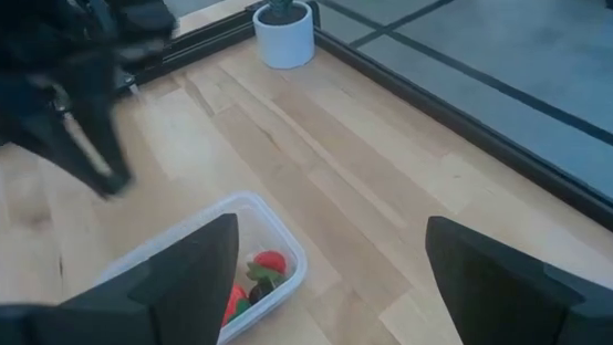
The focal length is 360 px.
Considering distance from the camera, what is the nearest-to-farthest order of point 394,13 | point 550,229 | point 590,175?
point 550,229 < point 590,175 < point 394,13

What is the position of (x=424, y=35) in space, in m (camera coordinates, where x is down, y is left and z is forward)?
(-0.878, -0.757, 2.312)

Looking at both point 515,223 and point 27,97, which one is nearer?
point 27,97

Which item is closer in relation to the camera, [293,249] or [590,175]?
[293,249]

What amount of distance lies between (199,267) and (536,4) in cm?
305.7

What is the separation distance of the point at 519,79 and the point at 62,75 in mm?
2209

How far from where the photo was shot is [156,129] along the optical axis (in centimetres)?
54.4

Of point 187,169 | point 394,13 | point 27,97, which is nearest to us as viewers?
point 27,97

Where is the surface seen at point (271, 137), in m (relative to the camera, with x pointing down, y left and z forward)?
(-0.049, 0.049, 0.504)

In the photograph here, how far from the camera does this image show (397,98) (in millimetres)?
532

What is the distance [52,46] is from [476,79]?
212.8 centimetres

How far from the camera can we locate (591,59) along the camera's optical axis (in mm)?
1984

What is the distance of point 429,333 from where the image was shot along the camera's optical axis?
317 millimetres

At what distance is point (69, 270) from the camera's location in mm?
397

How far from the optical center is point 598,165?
151.1 cm

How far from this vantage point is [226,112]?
553 millimetres

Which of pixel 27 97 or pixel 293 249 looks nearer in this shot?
pixel 27 97

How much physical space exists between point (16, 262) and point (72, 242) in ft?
0.212

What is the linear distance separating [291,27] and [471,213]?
1.257 ft

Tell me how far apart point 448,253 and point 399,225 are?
30.9cm

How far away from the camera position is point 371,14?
100.18 inches

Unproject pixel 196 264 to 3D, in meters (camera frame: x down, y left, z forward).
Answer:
(0.020, 0.023, 0.076)

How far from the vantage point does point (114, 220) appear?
17.17 inches
